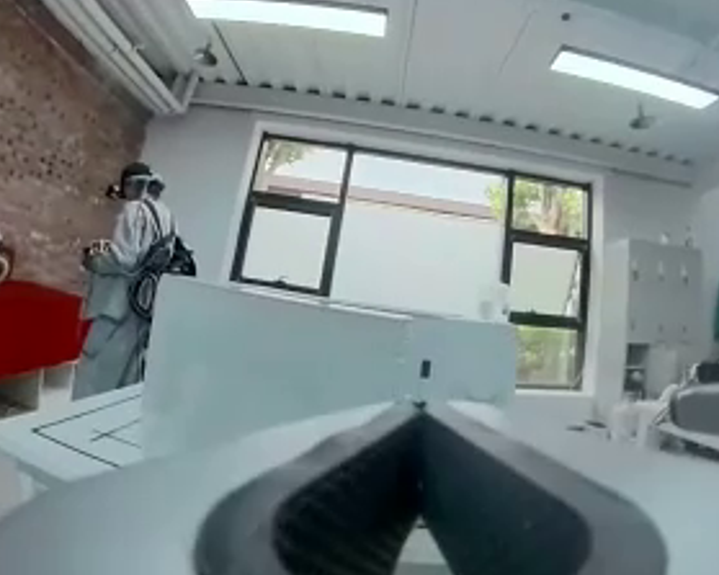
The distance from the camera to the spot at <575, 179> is 3.49 metres.
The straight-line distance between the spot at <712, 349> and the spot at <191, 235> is 5.44 metres.
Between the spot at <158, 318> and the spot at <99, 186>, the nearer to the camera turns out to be the spot at <158, 318>.
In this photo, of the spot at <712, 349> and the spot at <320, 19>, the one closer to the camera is the spot at <320, 19>.
